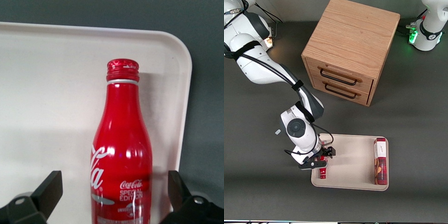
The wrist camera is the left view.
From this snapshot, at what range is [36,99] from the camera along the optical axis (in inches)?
8.27

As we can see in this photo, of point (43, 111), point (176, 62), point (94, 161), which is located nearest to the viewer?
point (94, 161)

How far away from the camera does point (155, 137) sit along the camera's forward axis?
0.181 meters

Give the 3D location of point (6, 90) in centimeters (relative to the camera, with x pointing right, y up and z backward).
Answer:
(-12.4, 2.6, -21.9)

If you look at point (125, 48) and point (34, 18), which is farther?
point (34, 18)

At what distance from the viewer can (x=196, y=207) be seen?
0.086 meters

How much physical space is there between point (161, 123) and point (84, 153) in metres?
0.087

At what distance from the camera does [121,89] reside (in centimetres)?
15.7

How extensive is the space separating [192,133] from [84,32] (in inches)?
6.19

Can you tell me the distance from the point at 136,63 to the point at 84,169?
12.1 cm

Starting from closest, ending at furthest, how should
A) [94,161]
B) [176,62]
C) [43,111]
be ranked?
1. [94,161]
2. [176,62]
3. [43,111]

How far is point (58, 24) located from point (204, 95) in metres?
0.180

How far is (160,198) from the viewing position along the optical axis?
0.176m

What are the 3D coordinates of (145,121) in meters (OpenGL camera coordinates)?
(0.035, -0.010, -0.184)

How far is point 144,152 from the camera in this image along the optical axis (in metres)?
0.152

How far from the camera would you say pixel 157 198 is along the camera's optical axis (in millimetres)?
176

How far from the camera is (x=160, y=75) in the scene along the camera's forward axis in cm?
18.4

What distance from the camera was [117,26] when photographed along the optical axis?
0.198m

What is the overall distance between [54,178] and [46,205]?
0.69 inches

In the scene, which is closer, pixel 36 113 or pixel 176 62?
pixel 176 62

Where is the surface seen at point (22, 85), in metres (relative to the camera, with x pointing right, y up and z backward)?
(-0.103, 0.031, -0.215)

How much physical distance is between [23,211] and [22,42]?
7.62 inches

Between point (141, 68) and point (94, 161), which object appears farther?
point (141, 68)
